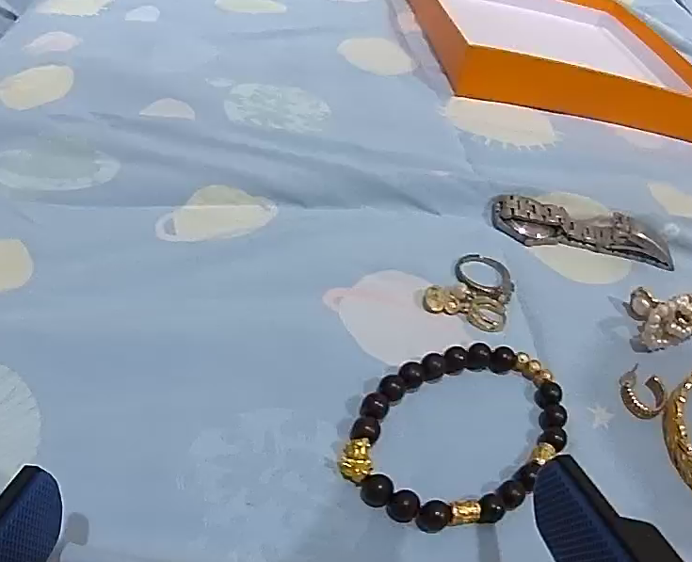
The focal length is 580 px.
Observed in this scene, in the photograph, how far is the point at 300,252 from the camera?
0.205 meters

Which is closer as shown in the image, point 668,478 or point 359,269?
point 668,478

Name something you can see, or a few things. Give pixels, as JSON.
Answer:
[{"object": "black bead bracelet", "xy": [458, 438]}]

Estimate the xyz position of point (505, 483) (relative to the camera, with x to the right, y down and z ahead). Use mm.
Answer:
(44, 54, 147)

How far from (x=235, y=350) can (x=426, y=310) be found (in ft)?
0.210

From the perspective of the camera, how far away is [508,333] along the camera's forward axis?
0.623 ft

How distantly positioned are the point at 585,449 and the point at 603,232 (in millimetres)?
106

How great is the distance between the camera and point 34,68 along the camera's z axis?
0.949 feet

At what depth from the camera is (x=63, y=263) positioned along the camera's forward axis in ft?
0.611

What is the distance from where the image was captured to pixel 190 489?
138mm

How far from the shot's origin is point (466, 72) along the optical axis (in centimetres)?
29.5

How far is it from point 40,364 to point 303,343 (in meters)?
0.081

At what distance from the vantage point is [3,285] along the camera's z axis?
0.576 ft

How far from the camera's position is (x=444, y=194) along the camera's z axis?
236mm

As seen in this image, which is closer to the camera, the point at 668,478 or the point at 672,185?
the point at 668,478

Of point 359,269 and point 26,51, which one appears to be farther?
point 26,51

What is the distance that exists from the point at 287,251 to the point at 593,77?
21.6 cm

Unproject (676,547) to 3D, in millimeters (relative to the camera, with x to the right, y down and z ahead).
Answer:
(100, 77, 138)
